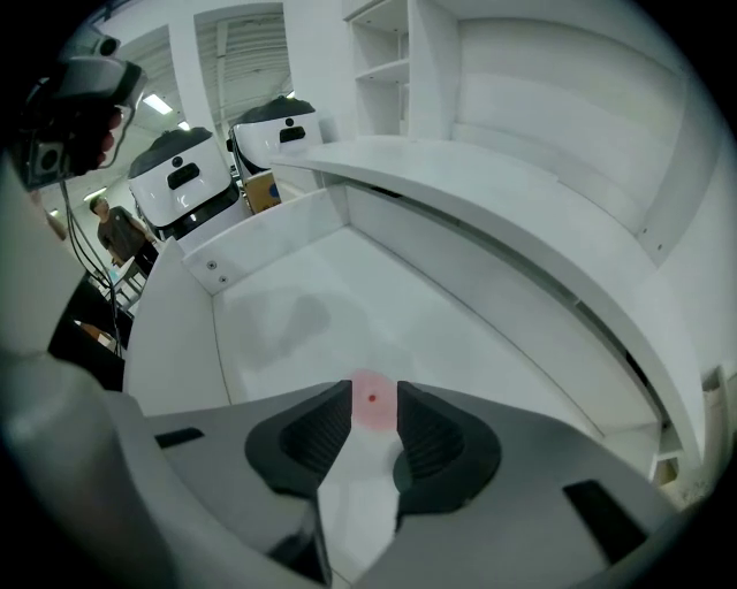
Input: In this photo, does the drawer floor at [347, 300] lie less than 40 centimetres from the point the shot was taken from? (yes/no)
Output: yes
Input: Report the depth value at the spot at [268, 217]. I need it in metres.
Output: about 0.232 metres
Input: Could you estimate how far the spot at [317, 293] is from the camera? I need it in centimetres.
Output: about 22.7 centimetres
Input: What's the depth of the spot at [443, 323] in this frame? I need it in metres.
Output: about 0.192 metres
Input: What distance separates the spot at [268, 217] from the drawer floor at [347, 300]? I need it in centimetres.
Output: about 17.9 centimetres
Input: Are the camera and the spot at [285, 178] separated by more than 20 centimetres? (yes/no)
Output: yes
